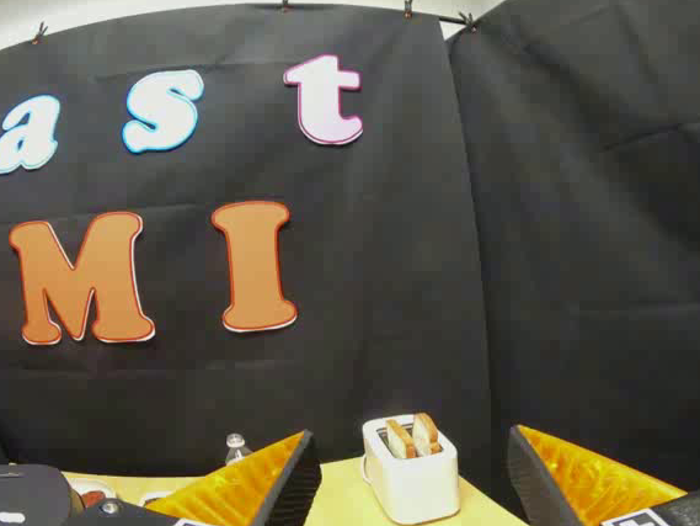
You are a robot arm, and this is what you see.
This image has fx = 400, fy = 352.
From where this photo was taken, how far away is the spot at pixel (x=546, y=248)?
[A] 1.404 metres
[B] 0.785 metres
B
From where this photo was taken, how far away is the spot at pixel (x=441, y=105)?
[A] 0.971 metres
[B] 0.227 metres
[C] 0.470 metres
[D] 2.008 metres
A
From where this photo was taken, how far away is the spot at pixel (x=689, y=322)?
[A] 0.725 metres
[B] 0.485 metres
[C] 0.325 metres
B
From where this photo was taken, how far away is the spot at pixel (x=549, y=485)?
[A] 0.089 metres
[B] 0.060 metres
A
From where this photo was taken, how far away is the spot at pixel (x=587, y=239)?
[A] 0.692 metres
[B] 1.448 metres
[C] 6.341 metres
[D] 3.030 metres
A
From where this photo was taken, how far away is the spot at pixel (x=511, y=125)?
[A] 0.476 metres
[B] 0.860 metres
B
